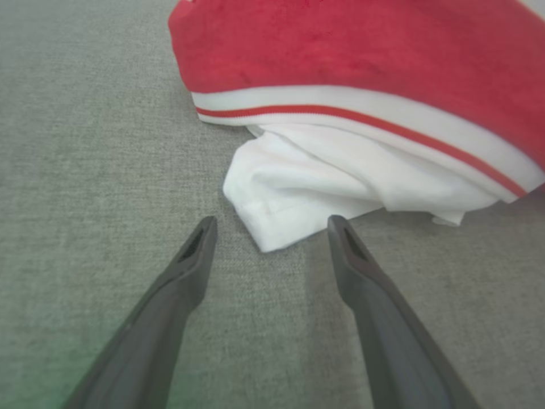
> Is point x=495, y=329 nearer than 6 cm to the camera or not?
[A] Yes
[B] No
[B]
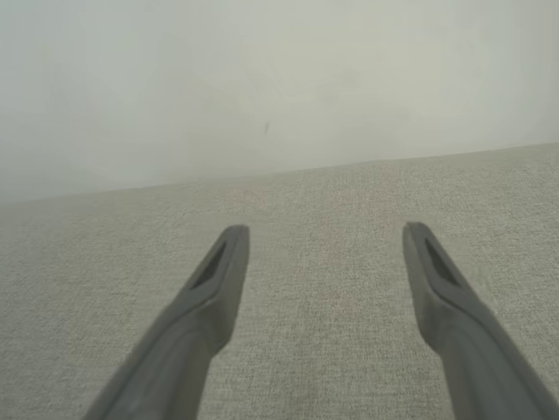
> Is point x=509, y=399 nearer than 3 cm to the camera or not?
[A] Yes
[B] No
[B]
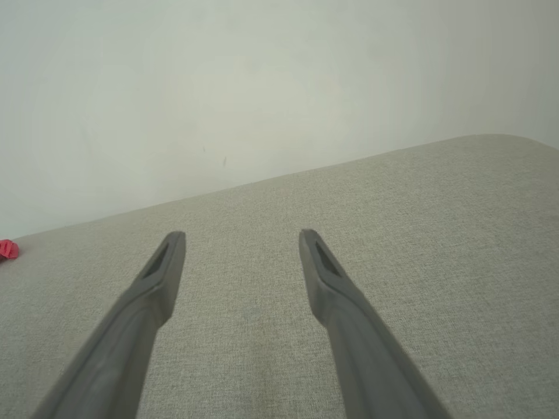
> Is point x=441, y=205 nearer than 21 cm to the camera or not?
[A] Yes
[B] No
[B]
